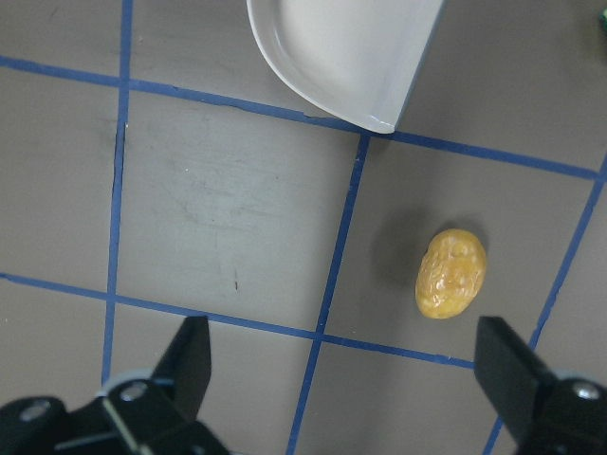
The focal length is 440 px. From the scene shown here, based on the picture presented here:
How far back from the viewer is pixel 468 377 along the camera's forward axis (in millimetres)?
501

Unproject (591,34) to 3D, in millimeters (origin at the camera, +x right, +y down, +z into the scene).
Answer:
(268, -181, 411)

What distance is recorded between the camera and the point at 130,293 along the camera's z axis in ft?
1.579

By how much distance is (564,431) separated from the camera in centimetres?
9.2

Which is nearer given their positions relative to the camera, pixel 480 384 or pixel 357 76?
pixel 480 384

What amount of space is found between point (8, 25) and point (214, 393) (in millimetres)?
437

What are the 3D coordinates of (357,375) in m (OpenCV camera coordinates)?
(0.056, 0.171, 0.501)

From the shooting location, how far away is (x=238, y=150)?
0.441m

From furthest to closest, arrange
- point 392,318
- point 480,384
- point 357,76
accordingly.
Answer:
point 392,318 > point 357,76 > point 480,384

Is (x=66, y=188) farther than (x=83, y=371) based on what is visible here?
No

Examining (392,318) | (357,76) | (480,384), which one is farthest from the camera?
(392,318)

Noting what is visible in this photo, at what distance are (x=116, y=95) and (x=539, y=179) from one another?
0.430m

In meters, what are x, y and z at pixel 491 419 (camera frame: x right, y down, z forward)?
(0.217, 0.228, 0.516)

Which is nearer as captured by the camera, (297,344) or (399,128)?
(399,128)

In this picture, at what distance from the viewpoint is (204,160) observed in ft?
1.457

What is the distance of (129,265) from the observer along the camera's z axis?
474 millimetres

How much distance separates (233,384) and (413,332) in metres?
0.213

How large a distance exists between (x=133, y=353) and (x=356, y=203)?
11.97 inches

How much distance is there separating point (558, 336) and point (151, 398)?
50.1 centimetres

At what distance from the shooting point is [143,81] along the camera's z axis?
0.426 m

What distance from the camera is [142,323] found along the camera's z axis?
490 millimetres

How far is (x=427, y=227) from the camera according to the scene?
1.491 feet

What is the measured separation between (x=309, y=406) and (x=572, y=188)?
0.372 metres
